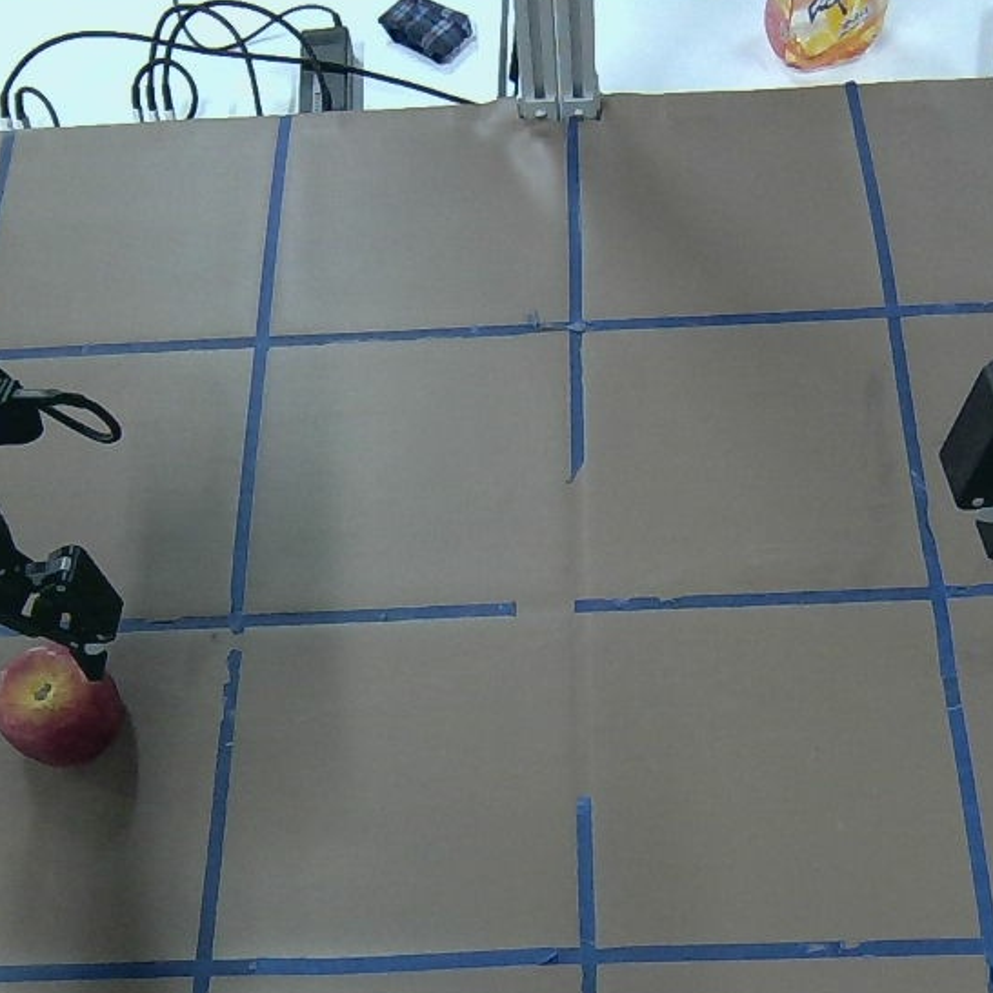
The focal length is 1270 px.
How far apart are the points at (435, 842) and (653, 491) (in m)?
0.29
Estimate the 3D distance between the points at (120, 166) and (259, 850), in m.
0.62
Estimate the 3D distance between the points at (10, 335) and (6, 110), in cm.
29.9
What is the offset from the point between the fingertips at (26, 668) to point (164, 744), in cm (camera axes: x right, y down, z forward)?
6.1, 5.4, 8.0
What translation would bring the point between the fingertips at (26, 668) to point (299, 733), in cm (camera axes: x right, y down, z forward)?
15.2, 4.7, 7.8
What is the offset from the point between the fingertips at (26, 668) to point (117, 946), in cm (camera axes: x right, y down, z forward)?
4.9, 17.7, 2.1
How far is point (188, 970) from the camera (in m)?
0.80
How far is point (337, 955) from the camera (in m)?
0.80
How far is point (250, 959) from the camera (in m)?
0.80
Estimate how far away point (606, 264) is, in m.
1.00
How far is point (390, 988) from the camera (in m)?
0.78
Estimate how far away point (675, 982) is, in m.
0.77
